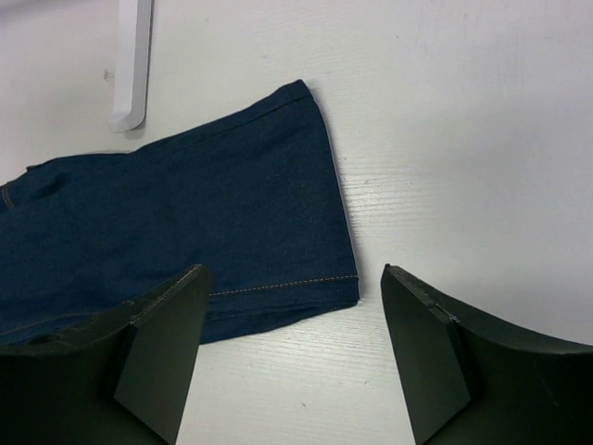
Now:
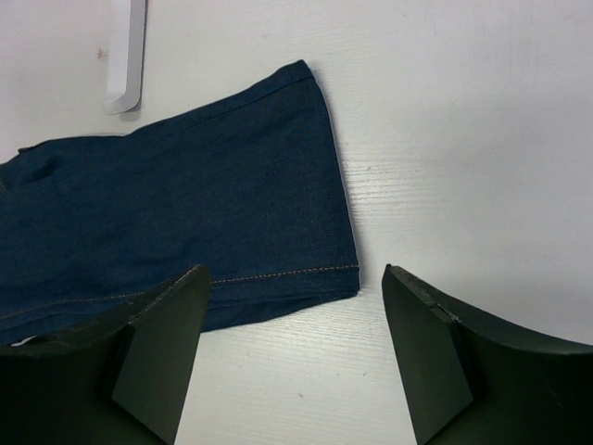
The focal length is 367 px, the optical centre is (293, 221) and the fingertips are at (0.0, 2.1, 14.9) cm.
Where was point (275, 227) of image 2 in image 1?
[277, 240]
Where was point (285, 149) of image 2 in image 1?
[285, 165]
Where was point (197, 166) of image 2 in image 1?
[201, 181]
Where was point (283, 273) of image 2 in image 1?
[284, 283]
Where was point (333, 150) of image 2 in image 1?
[331, 165]
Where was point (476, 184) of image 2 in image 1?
[471, 194]
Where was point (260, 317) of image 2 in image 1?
[263, 328]
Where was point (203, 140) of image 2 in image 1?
[206, 156]
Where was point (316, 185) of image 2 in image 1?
[316, 198]
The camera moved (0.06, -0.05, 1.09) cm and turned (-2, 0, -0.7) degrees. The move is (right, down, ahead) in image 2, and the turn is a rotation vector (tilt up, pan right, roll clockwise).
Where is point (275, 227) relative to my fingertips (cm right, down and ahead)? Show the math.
Same point in image 1: (277, 240)
Lens distortion: small
Corrected for the turn = (277, 240) rotated by (2, 0, 0.7) degrees = (277, 227)
Parallax in x = 277 - 275 = 2 px, too small to triangulate
Depth by eye ≈ 31.6 cm
Right of the camera = (x - centre x) · depth / focal length = (275 - 293) · 31.6 / 367 = -1.5 cm
Down from the camera = (y - centre y) · depth / focal length = (227 - 221) · 31.6 / 367 = 0.5 cm
From the fingertips = (right, down, depth) - fingertips = (-1.5, 0.5, 31.6) - (0.0, 2.1, 14.9) = (-1.5, -1.6, 16.7) cm
Is that point where the fingertips would close? no
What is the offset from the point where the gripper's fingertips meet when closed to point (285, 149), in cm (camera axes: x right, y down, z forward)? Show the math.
Same point in image 1: (285, 165)
Lens distortion: small
Corrected for the turn = (285, 165) rotated by (2, 0, 0.7) degrees = (286, 152)
Parallax in y = 152 - 149 = 3 px, too small to triangulate
Depth by eye ≈ 32.4 cm
Right of the camera = (x - centre x) · depth / focal length = (285 - 293) · 32.4 / 367 = -0.7 cm
Down from the camera = (y - centre y) · depth / focal length = (149 - 221) · 32.4 / 367 = -6.4 cm
From the fingertips = (right, down, depth) - fingertips = (-0.7, -6.4, 32.4) - (0.0, 2.1, 14.9) = (-0.7, -8.5, 17.5) cm
Is that point where the fingertips would close? no
